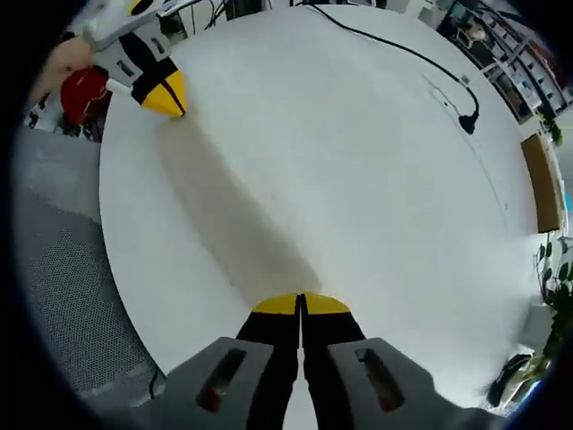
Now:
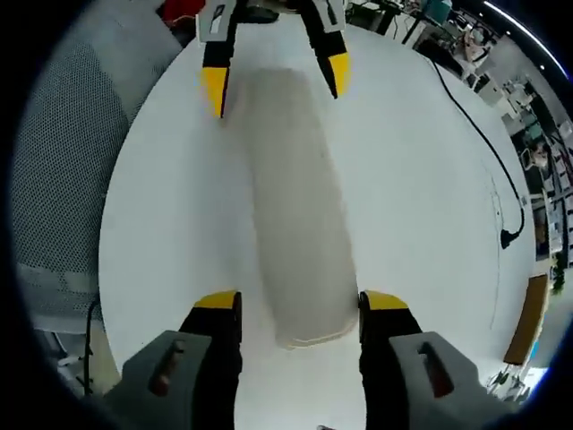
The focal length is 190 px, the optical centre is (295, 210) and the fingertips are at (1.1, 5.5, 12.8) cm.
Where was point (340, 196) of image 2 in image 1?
[257, 202]
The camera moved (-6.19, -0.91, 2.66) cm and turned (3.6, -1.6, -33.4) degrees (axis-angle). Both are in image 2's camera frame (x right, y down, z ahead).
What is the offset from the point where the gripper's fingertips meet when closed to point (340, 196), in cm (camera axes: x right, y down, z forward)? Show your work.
Same point in image 1: (257, 202)
Lens distortion: small
With the camera's turn undone = (257, 202) rotated by (-3.6, 1.6, 33.4) degrees = (270, 195)
Disparity in x = 270 − 340 = -70 px
Pixels from centre = 270 − 295 = -25 px
Depth = (focal length × move right − pixels from centre × move ahead) / disparity = (190 × (-6.19) − (-25) × 2.66) / (-70) = (-1176.1 − (-66.5)) / (-70) = -1109.6 / (-70) = 15.9 cm
Right of the camera = (x − centre x) × depth / focal length = (340 − 295) × 15.9 / 190 = 3.8 cm
Down from the camera = (y − centre y) × depth / focal length = (196 − 210) × 15.9 / 190 = -1.2 cm
From the fingertips = (right, down, depth) − fingertips = (3.8, -1.2, 15.9) − (1.1, 5.5, 12.8) = (2.7, -6.7, 3.1) cm
Would closing now pinch that exact spot? no
